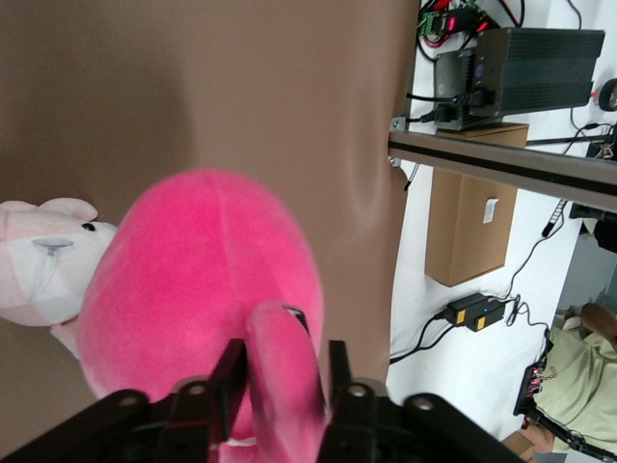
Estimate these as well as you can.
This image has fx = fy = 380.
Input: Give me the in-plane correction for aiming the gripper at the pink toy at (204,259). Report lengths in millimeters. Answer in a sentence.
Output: In its own frame, the gripper should go toward the pink toy at (204,259) by 43 millimeters to the left and 48 millimeters up.
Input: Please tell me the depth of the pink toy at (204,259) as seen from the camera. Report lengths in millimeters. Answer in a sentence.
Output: Seen from the camera, the pink toy at (204,259) lies at a depth of 186 millimeters.
